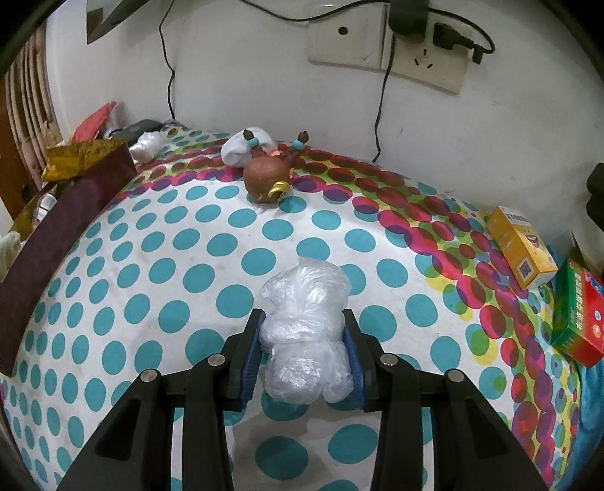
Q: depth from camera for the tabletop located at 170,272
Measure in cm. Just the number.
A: 15.6
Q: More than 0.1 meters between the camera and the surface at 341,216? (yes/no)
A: yes
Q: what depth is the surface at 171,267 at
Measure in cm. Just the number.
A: 15.9
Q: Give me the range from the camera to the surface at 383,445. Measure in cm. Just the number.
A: 4.1
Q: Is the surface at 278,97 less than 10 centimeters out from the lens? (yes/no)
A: no
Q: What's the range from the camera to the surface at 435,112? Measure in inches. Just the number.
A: 6.6
